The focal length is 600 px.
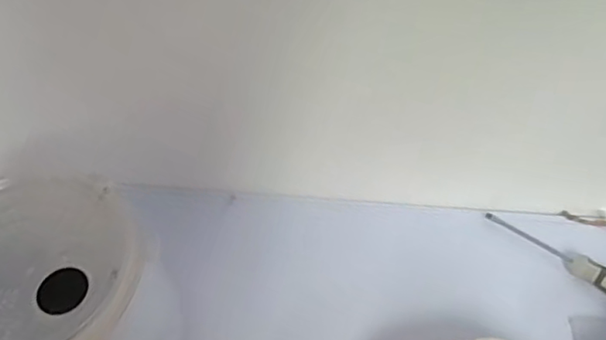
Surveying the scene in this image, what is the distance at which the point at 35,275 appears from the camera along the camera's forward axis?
0.470 m

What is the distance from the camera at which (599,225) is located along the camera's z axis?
69.5cm

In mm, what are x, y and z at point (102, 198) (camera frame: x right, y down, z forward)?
(-173, 25, 504)

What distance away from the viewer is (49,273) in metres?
0.470

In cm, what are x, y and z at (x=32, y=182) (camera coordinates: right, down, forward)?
(-24.3, 1.2, 52.5)

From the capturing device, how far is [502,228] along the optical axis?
70.5cm

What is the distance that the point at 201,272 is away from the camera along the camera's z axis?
2.345ft

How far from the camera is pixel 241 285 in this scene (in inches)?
28.92

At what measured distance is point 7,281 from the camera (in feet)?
1.529

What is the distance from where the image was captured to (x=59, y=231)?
495mm

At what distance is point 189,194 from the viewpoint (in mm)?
710
